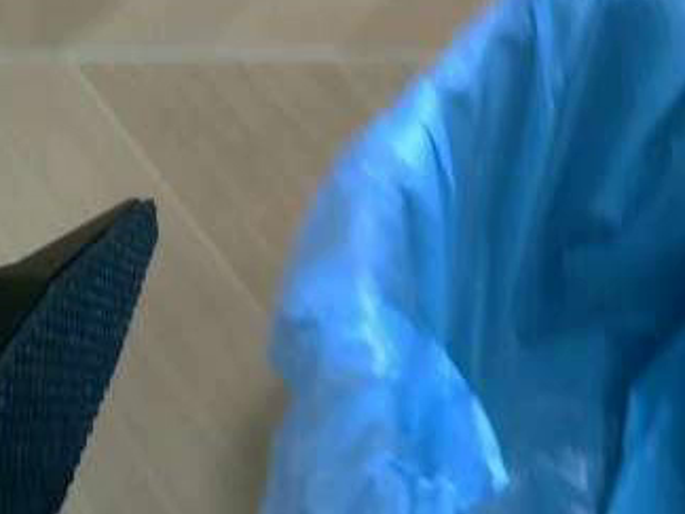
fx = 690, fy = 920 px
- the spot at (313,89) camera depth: 47.8 centimeters
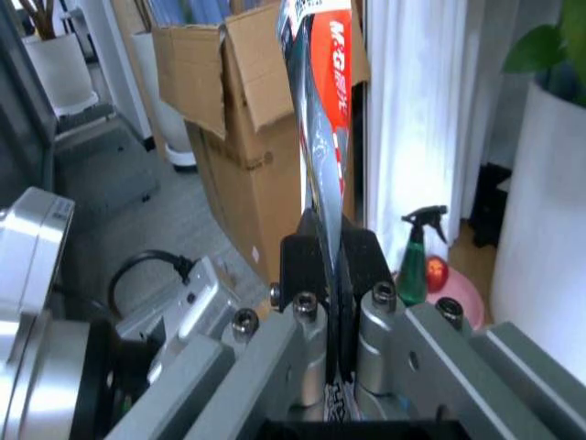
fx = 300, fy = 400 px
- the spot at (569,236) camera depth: 46.4 centimeters
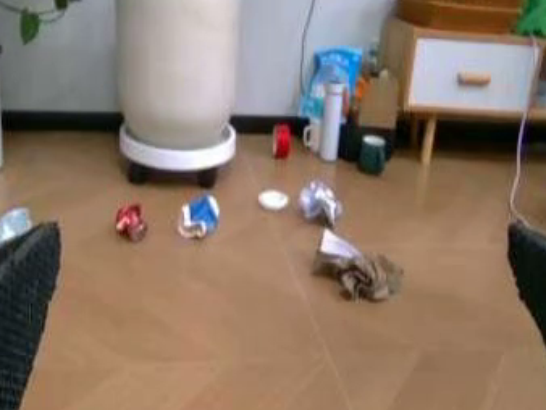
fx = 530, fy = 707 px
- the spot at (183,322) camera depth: 110.3 centimeters
